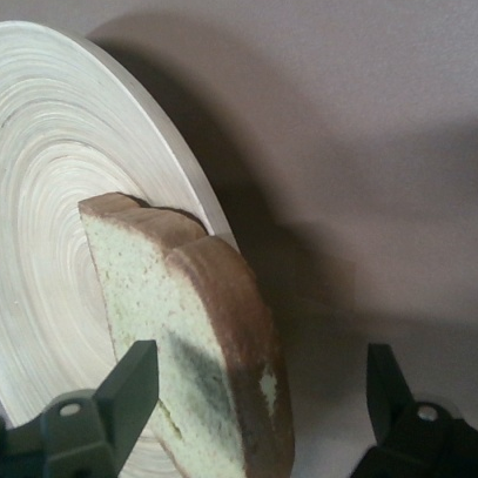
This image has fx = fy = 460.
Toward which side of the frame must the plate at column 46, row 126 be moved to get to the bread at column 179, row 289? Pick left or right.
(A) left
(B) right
(B)
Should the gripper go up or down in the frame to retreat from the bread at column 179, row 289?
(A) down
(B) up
(A)
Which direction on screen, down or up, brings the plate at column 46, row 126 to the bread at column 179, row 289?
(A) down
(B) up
(A)
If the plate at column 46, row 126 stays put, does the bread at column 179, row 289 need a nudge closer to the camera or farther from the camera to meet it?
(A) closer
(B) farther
(B)
